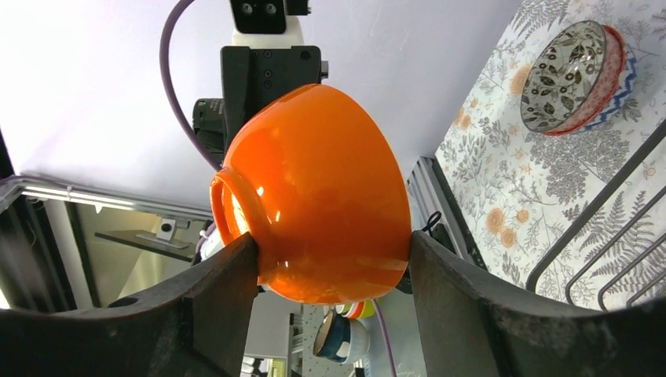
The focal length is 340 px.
Query: L/R offset to the blue-and-white bowl @ (627, 76) from the tips (millimeters)? No need to be exact.
Result: Something like 276 millimetres right.
Query: L/R offset to the orange bowl @ (309, 190) from the tips (millimeters)? No need to be exact.
Result: Something like 10 millimetres left.
Query: Suppose you drive the end effector forward by 400 millimetres. Would you still come up short of the blue-and-white bowl @ (627, 76)?
Result: no
Query: Where along the depth axis is the orange bowl @ (309, 190), counting from the camera (millimeters)? No need to be exact.
Result: Its depth is about 132 millimetres.
